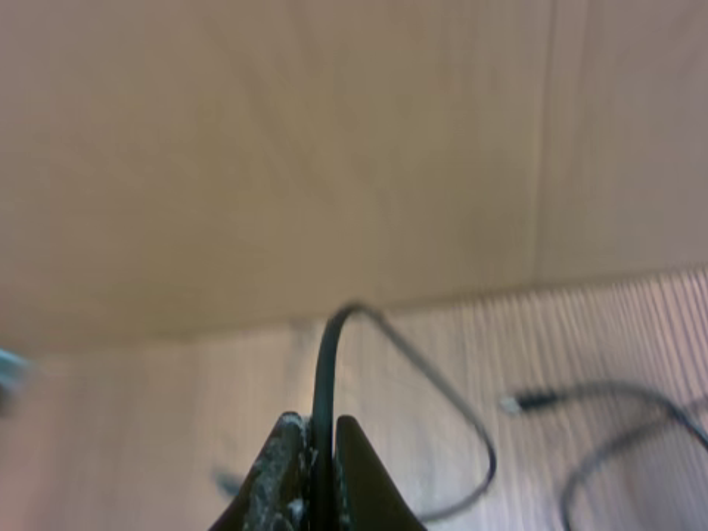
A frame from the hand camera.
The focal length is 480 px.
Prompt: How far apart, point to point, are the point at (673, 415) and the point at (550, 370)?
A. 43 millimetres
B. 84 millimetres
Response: B

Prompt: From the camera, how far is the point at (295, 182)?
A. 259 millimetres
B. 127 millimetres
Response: A

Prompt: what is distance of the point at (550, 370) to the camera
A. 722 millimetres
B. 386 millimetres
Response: B

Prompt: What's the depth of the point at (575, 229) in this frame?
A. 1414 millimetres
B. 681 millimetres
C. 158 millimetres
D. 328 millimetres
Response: D

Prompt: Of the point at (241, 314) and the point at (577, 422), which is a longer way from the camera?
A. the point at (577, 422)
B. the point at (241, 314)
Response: B

